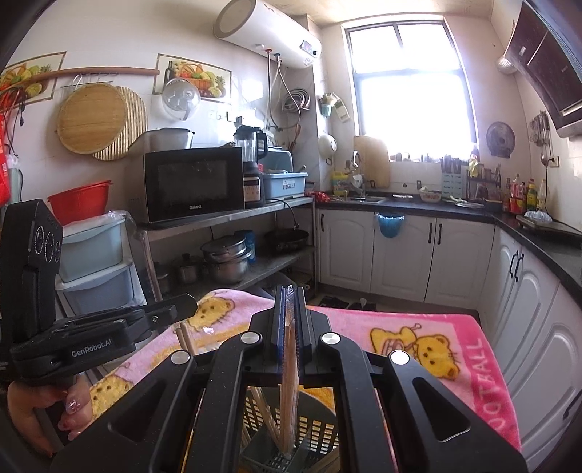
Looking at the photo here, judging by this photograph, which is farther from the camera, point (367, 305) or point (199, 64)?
point (367, 305)

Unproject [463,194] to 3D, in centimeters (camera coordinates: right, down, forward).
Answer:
(138.0, -35.2, 134.0)

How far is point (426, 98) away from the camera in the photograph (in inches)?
55.45

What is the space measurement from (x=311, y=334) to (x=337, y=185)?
1929mm

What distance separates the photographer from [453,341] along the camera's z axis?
0.37 m

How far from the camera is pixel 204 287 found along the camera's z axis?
101.0 cm

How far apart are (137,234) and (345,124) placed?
187.8cm

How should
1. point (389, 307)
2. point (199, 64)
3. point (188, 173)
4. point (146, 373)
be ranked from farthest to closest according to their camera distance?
point (389, 307), point (199, 64), point (188, 173), point (146, 373)

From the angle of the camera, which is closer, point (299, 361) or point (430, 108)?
point (299, 361)

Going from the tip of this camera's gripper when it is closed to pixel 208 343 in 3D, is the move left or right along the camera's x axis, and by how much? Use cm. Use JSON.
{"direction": "left", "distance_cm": 18.7}

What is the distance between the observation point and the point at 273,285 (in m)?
1.34

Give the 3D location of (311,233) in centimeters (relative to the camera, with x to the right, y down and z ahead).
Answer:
(16.8, -4.4, 161.7)

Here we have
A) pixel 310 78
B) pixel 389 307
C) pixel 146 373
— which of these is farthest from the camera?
pixel 310 78

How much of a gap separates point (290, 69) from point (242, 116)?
0.78 meters

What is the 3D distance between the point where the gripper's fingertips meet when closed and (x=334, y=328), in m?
0.43

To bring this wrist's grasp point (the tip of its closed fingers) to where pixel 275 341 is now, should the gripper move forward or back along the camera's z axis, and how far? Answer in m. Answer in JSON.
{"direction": "back", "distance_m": 0.053}

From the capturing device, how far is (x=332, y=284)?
168.9 cm

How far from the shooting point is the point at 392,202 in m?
1.37

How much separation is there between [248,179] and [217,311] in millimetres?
704

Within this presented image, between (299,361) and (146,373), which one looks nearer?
(299,361)

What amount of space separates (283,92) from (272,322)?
2.00 meters

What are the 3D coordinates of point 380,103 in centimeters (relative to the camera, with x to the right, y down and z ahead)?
(85.0, -126.1, 166.9)

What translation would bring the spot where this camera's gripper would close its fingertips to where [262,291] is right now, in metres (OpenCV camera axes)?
(-0.152, 0.256, 1.107)

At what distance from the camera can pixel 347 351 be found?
2.79 inches

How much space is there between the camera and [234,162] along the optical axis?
0.82 meters

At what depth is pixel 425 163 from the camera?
1.52 meters

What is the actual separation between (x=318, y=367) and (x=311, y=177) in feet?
6.06
